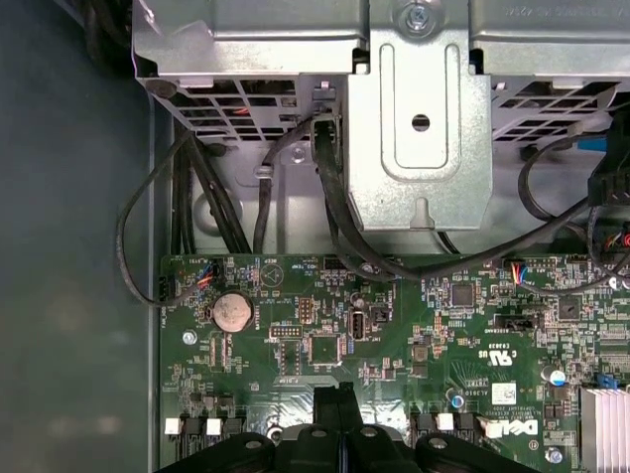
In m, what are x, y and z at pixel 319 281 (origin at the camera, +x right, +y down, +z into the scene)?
(0.003, 0.024, 0.211)

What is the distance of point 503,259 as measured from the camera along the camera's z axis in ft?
0.688

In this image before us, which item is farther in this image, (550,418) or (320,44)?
(550,418)

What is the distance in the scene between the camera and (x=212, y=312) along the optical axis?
203 millimetres

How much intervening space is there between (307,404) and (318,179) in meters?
0.124

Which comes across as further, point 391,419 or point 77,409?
point 391,419

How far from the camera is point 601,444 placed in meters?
0.201

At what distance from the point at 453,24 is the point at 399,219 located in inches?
2.69

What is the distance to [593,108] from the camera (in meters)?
0.167

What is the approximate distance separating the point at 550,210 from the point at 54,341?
0.248m

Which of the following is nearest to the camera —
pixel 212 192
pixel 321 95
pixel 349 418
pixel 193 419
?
pixel 349 418

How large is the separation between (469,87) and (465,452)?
110mm

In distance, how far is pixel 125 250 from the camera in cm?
17.7

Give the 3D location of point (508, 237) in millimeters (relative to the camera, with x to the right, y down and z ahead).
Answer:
(111, 1, 226)

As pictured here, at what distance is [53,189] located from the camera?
0.419 ft

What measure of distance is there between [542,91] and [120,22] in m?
0.155

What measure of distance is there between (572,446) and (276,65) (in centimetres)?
24.0

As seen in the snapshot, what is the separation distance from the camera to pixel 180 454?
0.200m

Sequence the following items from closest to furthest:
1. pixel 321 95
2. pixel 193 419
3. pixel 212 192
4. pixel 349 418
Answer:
1. pixel 349 418
2. pixel 321 95
3. pixel 193 419
4. pixel 212 192

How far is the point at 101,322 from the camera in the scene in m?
0.158

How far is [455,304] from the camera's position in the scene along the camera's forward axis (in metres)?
0.211

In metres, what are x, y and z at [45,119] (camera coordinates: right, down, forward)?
(-0.086, -0.037, 0.124)

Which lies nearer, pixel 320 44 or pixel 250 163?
pixel 320 44
